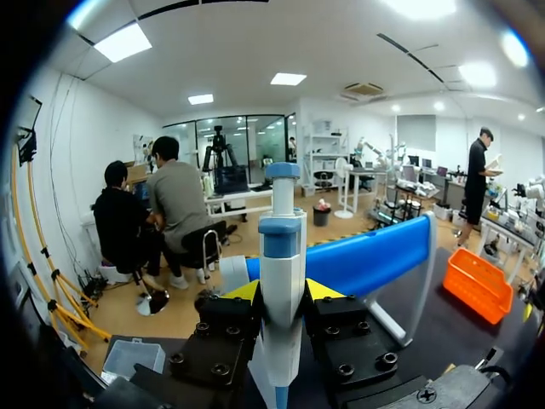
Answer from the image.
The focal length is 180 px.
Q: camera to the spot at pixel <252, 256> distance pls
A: The depth is 77.3 inches.
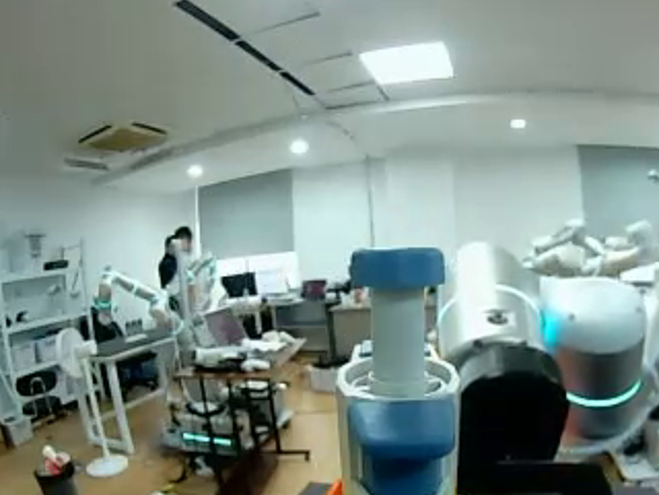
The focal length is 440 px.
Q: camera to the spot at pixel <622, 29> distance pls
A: The depth is 82.4 inches.
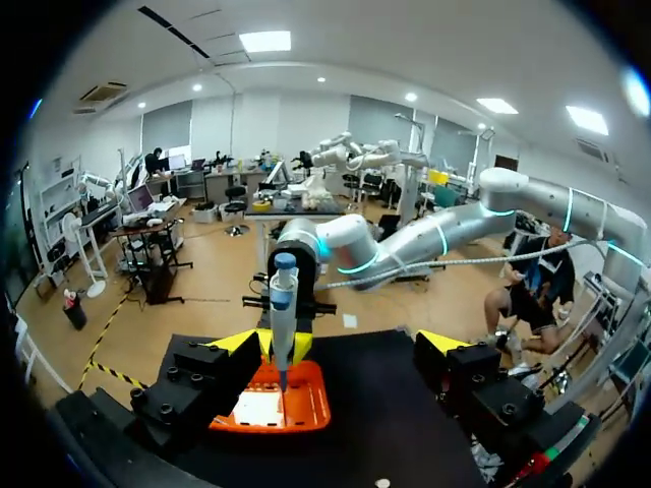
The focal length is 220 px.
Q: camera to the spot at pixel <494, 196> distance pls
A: The depth is 14.8 inches.
